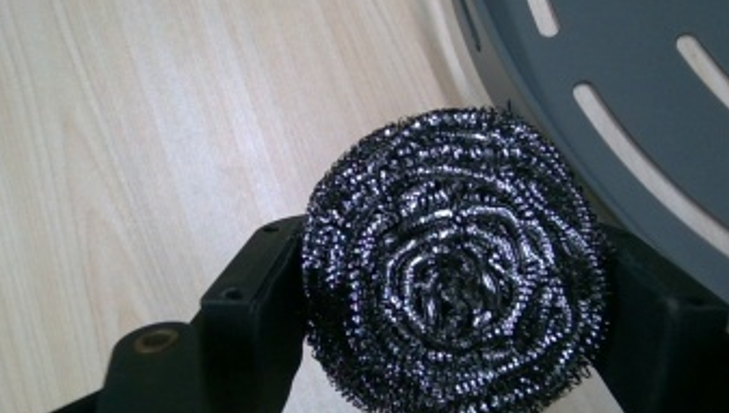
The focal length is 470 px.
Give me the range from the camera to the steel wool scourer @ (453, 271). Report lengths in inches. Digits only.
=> 2.7
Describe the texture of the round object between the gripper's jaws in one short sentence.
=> It is a tangle of shiny, curly metallic strands coiled in rough rings.
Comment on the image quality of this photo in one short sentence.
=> The photo is slightly soft and grainy, with low fine detail.
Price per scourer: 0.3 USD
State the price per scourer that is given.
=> 0.3 USD
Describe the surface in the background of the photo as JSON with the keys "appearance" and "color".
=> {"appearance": "wood grain", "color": "light beige"}
